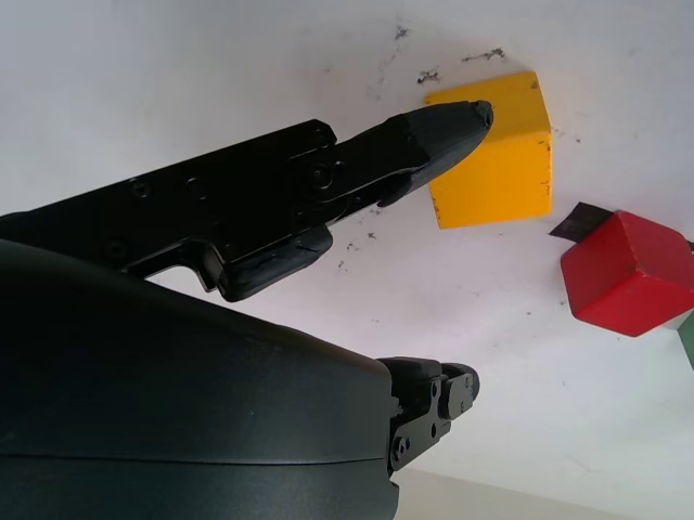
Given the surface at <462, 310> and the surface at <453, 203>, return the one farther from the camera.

The surface at <462, 310>

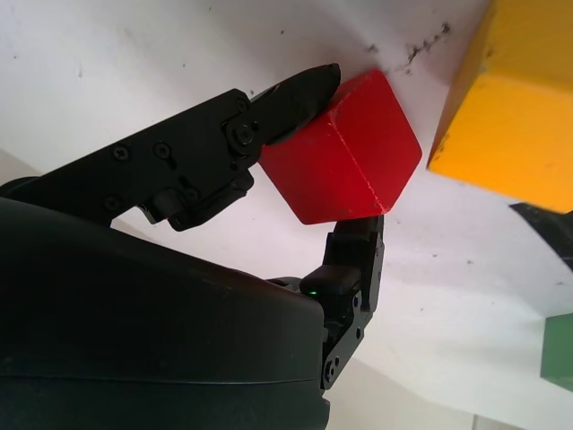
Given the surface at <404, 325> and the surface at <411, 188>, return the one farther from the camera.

The surface at <404, 325>

